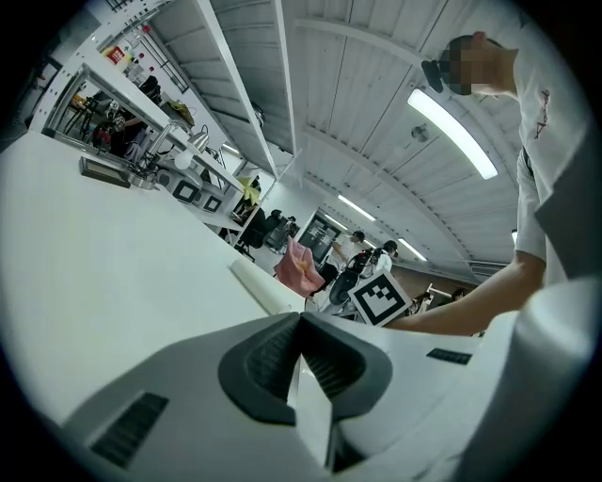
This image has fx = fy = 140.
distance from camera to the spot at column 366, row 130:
6 ft
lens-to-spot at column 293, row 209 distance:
17 ft
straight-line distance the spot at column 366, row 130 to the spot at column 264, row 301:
9 ft
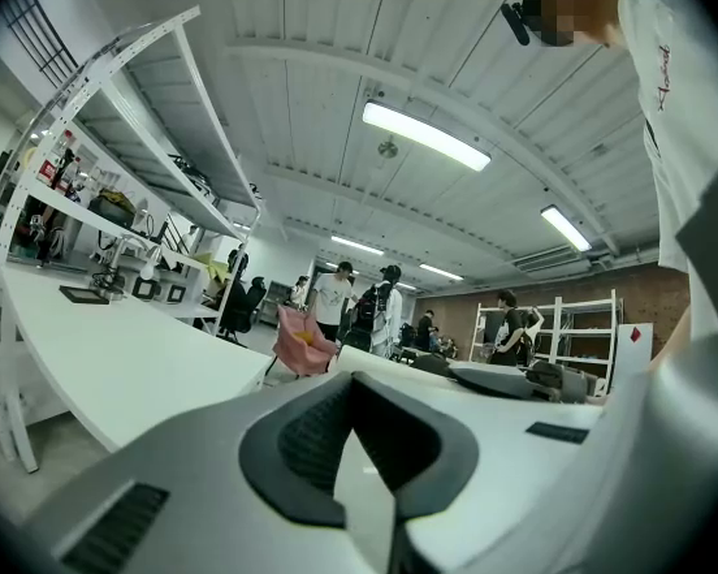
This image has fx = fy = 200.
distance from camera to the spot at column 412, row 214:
10 ft
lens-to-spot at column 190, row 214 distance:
4 ft
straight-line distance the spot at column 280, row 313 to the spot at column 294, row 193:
8 ft
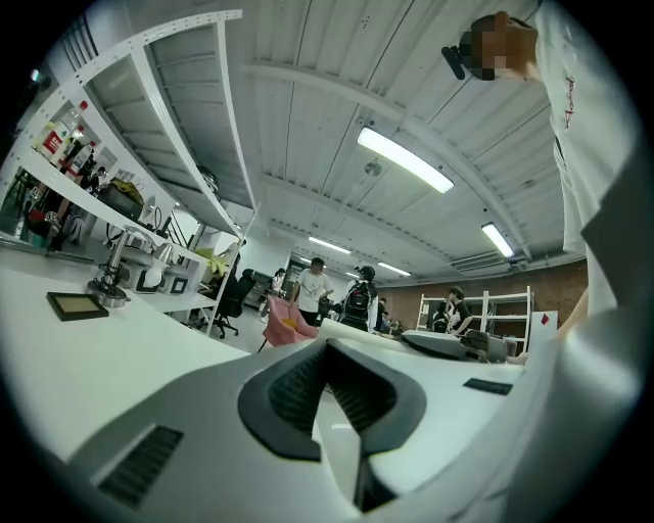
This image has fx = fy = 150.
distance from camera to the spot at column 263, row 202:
11 ft
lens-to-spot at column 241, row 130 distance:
5 ft
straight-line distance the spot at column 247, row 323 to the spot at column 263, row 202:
9 ft
